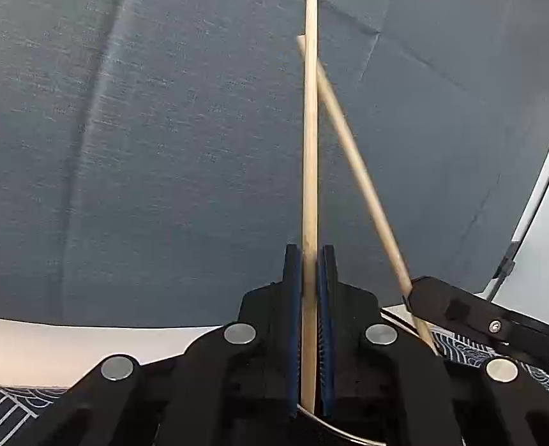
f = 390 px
The distance between the lens and the spot at pixel 474,123 is forty-four centimetres.
The distance between the lens and the spot at pixel 136,231 is twenty-eight centimetres.
The distance between the lens and the spot at pixel 542,164 is sixty-five centimetres.
